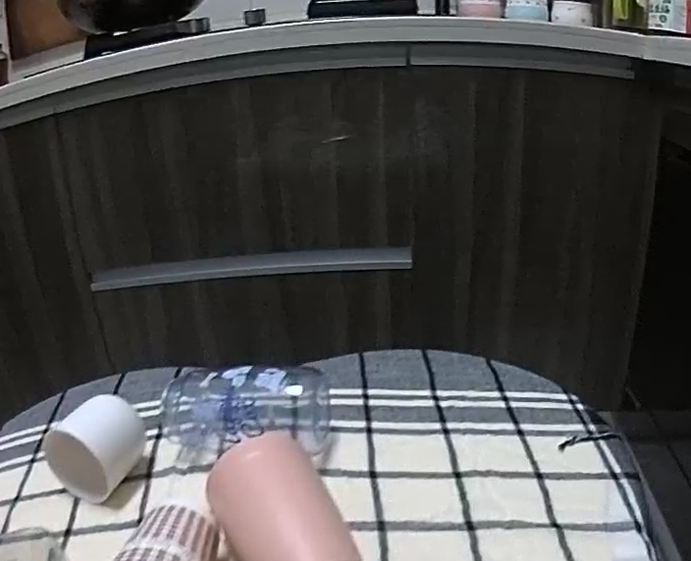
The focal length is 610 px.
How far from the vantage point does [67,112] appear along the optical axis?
0.96m

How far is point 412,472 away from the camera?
42.9 cm

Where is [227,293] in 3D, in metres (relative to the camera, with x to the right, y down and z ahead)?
(-0.212, 0.019, 1.078)

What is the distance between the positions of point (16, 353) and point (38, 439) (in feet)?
2.50

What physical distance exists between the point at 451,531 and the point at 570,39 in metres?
0.78

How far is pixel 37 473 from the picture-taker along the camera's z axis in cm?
46.2

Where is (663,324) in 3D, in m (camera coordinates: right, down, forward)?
(0.512, 0.049, 0.886)

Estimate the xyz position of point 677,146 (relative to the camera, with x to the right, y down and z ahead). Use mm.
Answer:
(491, -234, 812)

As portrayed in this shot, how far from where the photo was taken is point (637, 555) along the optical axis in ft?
1.08

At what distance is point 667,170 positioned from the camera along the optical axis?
0.85 m

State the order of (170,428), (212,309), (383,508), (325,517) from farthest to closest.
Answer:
1. (212,309)
2. (170,428)
3. (383,508)
4. (325,517)

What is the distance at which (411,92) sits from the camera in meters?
0.93

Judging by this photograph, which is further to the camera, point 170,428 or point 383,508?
point 170,428

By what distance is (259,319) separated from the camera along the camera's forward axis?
1.09 meters

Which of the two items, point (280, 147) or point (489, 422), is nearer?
point (489, 422)

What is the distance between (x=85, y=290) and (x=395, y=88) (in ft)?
2.19

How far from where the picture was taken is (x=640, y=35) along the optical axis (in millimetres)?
831

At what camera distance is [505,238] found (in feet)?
3.29

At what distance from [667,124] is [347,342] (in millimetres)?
674

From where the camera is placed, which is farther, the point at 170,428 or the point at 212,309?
the point at 212,309

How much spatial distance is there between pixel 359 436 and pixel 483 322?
0.64 meters

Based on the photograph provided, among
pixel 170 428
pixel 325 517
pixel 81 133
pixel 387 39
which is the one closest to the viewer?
pixel 325 517

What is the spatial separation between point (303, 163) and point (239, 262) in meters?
0.21
